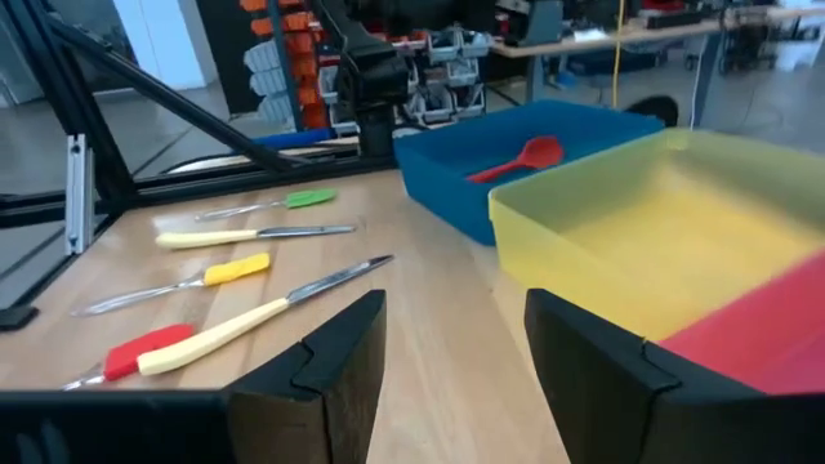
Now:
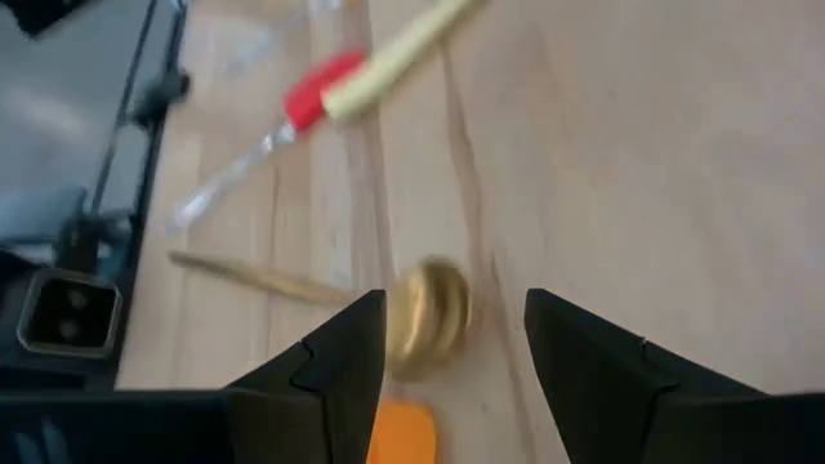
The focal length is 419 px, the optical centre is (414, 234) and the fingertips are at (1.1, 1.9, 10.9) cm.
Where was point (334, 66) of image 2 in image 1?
[163, 336]
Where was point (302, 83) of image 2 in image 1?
[130, 343]
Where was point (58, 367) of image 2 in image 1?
out of view
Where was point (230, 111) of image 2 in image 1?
[55, 350]
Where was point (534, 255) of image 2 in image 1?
out of view
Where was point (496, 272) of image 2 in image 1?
out of view
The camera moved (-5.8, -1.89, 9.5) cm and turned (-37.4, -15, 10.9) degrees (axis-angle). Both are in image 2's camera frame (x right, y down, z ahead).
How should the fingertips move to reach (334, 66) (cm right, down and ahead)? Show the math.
In image 1: (163, 336)
Lens distortion: small
Corrected for the turn = (163, 336) rotated by (37.4, 15, -10.9) degrees = (287, 89)
Disparity in x = 287 − 334 = -47 px
Pixels from centre = 287 − 414 = -127 px
Depth = (focal length × move right − pixels from centre × move ahead) / disparity = (419 × (-5.8) − (-127) × 9.5) / (-47) = (-2430.2 − (-1206.5)) / (-47) = -1223.7 / (-47) = 26.0 cm
Right of the camera = (x − centre x) × depth / focal length = (334 − 414) × 26.0 / 419 = -5.0 cm
Down from the camera = (y − centre y) × depth / focal length = (66 − 234) × 26.0 / 419 = -10.4 cm
From the fingertips = (right, down, depth) − fingertips = (-5.0, -10.4, 26.0) − (1.1, 1.9, 10.9) = (-6.1, -12.3, 15.1) cm
Would closing now pinch that exact spot? no
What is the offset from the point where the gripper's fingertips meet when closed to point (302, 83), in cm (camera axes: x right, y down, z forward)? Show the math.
In image 1: (130, 343)
Lens distortion: small
Corrected for the turn = (130, 343) rotated by (37.4, 15, -10.9) degrees = (265, 100)
Disparity in x = 265 − 302 = -37 px
Pixels from centre = 265 − 414 = -149 px
Depth = (focal length × move right − pixels from centre × move ahead) / disparity = (419 × (-5.8) − (-149) × 9.5) / (-37) = (-2430.2 − (-1415.5)) / (-37) = -1014.7 / (-37) = 27.4 cm
Right of the camera = (x − centre x) × depth / focal length = (302 − 414) × 27.4 / 419 = -7.3 cm
Down from the camera = (y − centre y) × depth / focal length = (83 − 234) × 27.4 / 419 = -9.9 cm
From the fingertips = (right, down, depth) − fingertips = (-7.3, -9.9, 27.4) − (1.1, 1.9, 10.9) = (-8.4, -11.8, 16.5) cm
Would closing now pinch that exact spot? no
